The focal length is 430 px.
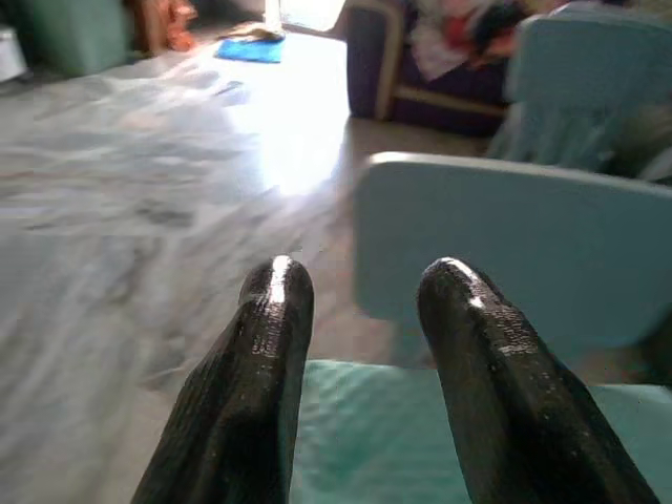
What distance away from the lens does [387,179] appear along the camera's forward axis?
0.418 metres

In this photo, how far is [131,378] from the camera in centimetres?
92.2

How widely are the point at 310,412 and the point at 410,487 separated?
0.124 metres

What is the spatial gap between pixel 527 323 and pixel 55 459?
100.6cm

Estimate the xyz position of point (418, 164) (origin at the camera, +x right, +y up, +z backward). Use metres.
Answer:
(0.076, 0.081, -0.411)

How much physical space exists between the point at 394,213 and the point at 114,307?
2.943 feet

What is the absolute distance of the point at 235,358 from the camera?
0.210ft

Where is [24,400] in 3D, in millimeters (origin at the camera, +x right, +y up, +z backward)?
(-643, -313, -868)

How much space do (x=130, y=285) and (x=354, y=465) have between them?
0.921 metres

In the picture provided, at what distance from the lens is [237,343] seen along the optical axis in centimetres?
6.7

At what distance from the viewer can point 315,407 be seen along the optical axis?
1.469 feet

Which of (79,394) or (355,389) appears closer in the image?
(355,389)

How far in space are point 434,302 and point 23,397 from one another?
1.068 m

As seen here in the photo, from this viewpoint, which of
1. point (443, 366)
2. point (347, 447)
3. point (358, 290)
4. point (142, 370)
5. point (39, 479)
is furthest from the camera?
point (142, 370)

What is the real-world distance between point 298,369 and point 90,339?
1.086 m

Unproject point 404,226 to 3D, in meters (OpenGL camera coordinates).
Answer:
(0.067, 0.023, -0.440)

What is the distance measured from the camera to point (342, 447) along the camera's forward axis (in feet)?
1.347

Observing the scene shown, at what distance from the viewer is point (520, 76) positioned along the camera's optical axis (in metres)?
1.000

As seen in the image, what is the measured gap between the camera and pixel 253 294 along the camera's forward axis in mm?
79

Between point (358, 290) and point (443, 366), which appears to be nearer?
point (443, 366)

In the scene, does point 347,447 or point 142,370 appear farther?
point 142,370

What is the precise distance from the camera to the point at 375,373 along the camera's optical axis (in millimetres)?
475

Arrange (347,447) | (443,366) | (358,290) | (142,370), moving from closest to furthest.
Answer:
(443,366)
(347,447)
(358,290)
(142,370)
